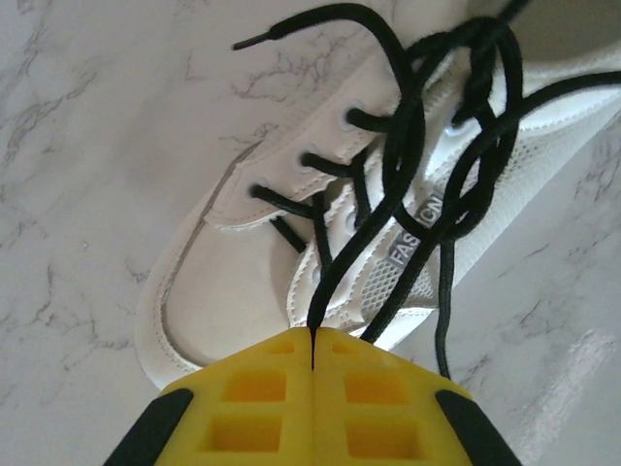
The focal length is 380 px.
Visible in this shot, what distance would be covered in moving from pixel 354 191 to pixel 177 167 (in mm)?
115

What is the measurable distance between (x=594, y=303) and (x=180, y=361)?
0.165 metres

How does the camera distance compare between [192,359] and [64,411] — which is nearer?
[192,359]

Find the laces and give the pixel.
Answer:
[408,166]

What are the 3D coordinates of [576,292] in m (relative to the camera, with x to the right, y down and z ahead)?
(0.112, 0.026, 0.157)

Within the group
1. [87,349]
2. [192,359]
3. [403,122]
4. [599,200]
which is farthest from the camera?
[87,349]

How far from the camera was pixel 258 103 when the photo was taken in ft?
0.602

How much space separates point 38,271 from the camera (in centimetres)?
18.8

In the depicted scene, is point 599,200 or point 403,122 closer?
point 403,122

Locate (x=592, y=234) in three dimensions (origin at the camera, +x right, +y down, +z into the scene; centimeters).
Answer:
(12.0, 0.1, 15.9)

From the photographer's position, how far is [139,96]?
0.629 feet

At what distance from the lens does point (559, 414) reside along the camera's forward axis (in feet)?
0.502

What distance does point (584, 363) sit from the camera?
0.154 metres

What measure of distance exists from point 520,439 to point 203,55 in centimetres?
22.5

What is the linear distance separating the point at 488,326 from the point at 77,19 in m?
0.255

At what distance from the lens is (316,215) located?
0.345ft

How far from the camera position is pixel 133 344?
178 millimetres

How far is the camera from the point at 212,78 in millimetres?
188
